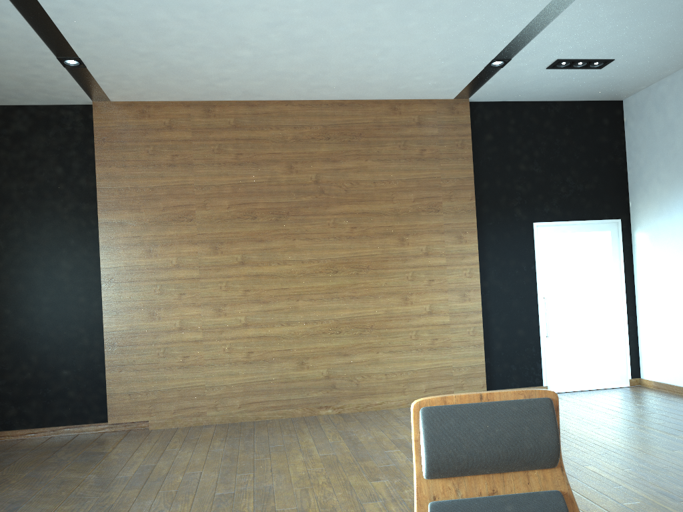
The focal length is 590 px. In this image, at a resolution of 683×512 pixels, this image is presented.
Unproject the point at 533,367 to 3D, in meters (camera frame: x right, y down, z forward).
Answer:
(2.42, 1.06, 7.42)

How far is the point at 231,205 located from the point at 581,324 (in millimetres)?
4629

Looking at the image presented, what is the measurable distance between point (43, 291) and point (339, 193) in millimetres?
3528

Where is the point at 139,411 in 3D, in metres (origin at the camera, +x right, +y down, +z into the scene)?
(-2.27, 1.43, 6.62)

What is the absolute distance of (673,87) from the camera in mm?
6785

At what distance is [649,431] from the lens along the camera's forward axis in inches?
211

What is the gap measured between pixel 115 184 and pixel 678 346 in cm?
676

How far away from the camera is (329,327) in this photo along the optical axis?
22.8ft

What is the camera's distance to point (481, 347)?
7.23 m

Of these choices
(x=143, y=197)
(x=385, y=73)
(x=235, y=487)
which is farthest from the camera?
(x=143, y=197)

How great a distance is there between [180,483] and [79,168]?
12.9ft

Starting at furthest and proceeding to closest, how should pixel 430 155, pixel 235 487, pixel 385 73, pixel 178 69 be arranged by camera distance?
pixel 430 155
pixel 385 73
pixel 178 69
pixel 235 487

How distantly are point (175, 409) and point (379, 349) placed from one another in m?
2.44

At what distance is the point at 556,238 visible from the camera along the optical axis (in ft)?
24.7

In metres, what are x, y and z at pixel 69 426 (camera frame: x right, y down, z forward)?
(-3.02, 1.59, 6.57)

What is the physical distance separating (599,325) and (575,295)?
0.50m

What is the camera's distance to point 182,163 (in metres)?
6.76

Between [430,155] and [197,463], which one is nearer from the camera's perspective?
[197,463]

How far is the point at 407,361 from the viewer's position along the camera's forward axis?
7085 mm

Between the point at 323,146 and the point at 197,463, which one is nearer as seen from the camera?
the point at 197,463

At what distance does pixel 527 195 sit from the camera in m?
7.47

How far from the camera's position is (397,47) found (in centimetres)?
563

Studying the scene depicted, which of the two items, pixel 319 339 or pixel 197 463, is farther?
pixel 319 339
